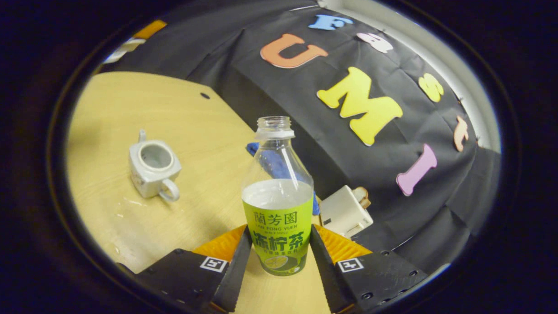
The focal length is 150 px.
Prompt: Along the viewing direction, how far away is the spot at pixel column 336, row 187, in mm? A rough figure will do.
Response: It's roughly 603 millimetres from the lens.

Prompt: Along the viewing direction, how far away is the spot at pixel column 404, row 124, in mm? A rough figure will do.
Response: It's roughly 494 millimetres from the lens.

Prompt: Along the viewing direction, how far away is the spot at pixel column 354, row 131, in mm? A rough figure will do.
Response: It's roughly 566 millimetres from the lens.

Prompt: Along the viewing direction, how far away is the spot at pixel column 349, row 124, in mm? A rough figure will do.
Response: It's roughly 570 millimetres from the lens.

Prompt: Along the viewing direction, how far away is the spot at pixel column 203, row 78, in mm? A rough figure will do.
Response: It's roughly 738 millimetres from the lens.

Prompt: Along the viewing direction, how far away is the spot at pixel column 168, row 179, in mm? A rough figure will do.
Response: It's roughly 140 millimetres from the lens.

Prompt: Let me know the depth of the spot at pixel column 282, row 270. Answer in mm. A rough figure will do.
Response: 106 millimetres from the camera.

